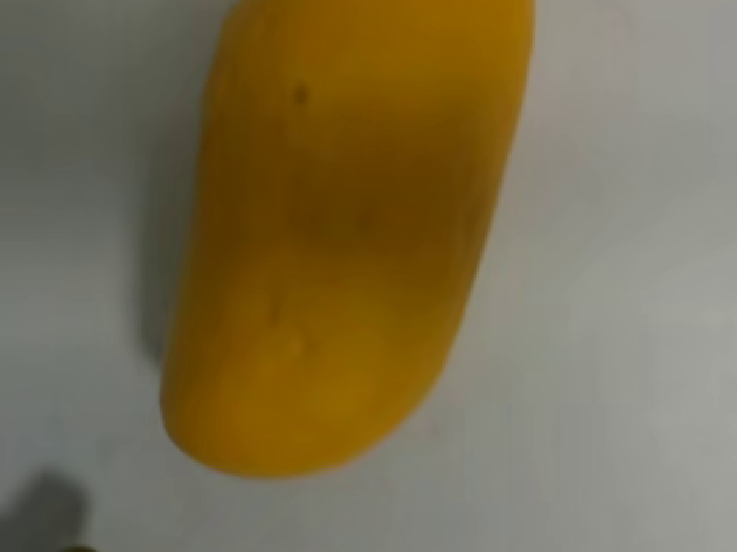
Along the camera's viewing axis, pixel x=555, y=66 is 222 millimetres out.
From the look of it, the mango at x=349, y=199 is 174 millimetres from the camera.
Depth-wise, of pixel x=195, y=303 and pixel x=27, y=324, the nearer is pixel x=195, y=303.
Straight-line distance, the mango at x=349, y=199 to pixel x=307, y=224: 9 millimetres.
Pixel x=260, y=484 lies at roughly 237 millimetres from the camera.
The camera is separated from pixel x=655, y=523 by 239 millimetres.
Taking pixel x=307, y=224 as the reference, pixel x=84, y=451 is farther away by 60 millimetres.
